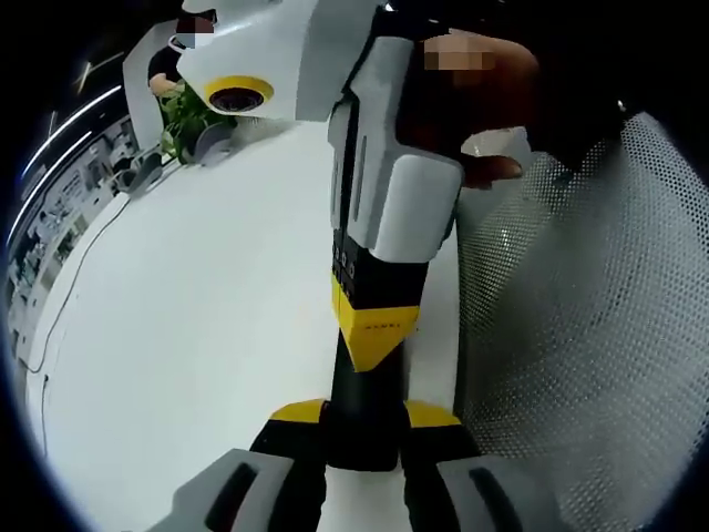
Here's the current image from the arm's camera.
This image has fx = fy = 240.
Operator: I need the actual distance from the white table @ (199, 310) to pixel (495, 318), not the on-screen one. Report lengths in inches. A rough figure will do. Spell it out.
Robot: nine inches
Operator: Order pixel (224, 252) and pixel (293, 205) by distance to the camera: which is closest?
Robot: pixel (224, 252)
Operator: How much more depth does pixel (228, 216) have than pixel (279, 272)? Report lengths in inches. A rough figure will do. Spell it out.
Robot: two inches
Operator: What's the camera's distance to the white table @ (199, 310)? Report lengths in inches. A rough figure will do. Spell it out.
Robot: seven inches
